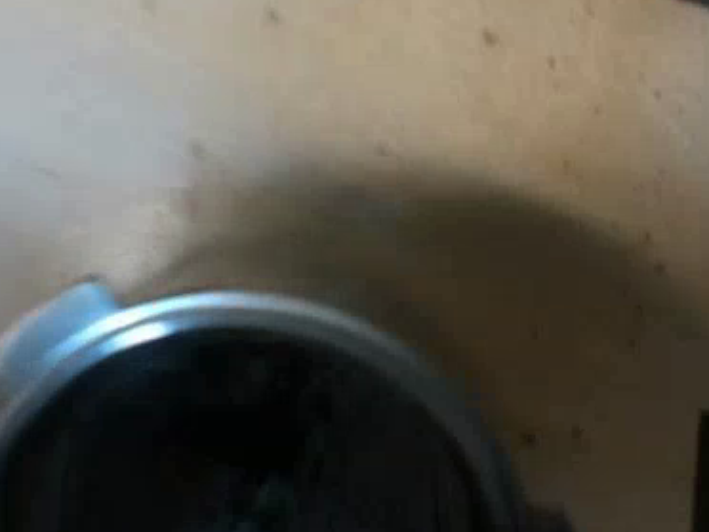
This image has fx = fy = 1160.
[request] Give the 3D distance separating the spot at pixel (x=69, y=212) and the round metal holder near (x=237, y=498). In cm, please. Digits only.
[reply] 5.0
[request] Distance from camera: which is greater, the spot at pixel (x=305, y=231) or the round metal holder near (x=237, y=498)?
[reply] spot at pixel (x=305, y=231)
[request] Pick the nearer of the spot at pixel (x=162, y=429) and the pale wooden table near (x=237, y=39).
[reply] spot at pixel (x=162, y=429)
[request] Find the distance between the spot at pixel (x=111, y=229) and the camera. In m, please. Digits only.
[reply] 0.155
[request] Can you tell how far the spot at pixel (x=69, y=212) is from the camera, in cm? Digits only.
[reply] 15.5
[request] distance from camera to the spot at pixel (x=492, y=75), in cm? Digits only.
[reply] 14.7
